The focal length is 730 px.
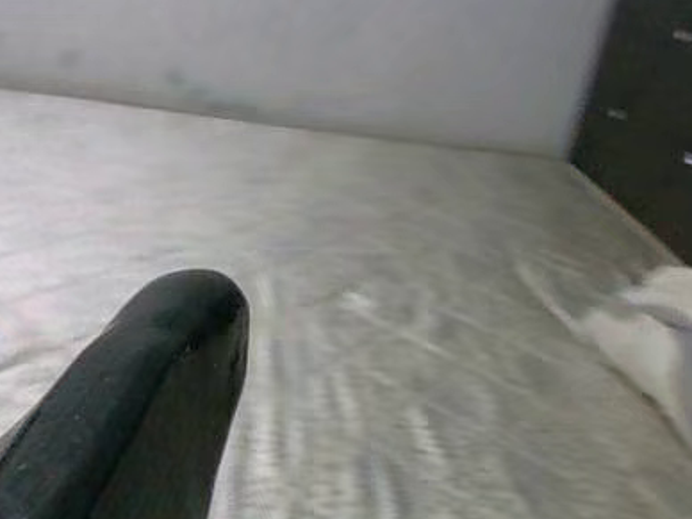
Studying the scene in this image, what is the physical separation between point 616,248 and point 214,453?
1166 millimetres

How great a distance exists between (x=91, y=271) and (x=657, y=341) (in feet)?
2.08

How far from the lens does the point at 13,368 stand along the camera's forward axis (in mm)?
687

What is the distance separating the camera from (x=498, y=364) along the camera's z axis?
0.81 metres

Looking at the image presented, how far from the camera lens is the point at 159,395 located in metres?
0.07

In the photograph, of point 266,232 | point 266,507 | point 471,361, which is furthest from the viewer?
point 266,232

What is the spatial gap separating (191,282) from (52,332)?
0.70m

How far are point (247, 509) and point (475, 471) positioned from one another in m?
0.21

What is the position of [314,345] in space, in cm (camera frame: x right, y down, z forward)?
(-3.2, 9.2, 78.8)

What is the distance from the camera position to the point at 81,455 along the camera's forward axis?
6.5cm

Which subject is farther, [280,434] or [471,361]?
[471,361]

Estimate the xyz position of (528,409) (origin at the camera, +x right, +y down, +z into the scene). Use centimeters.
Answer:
(19.2, 15.7, 74.3)

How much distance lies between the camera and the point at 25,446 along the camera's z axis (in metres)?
0.07

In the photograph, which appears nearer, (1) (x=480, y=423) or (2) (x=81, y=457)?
(2) (x=81, y=457)

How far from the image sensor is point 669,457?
2.323 feet

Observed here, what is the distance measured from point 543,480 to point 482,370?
17.1 cm

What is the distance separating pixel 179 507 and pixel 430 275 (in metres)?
0.90

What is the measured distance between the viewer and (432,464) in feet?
2.12

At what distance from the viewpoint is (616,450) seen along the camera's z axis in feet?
2.32

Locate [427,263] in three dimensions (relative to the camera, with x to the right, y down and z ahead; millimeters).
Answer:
(114, 5, 1003)

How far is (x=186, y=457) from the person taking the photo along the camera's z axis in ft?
0.27

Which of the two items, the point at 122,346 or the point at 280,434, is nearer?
the point at 122,346

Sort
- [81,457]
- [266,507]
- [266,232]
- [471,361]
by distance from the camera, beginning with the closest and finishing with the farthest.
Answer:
[81,457], [266,507], [471,361], [266,232]
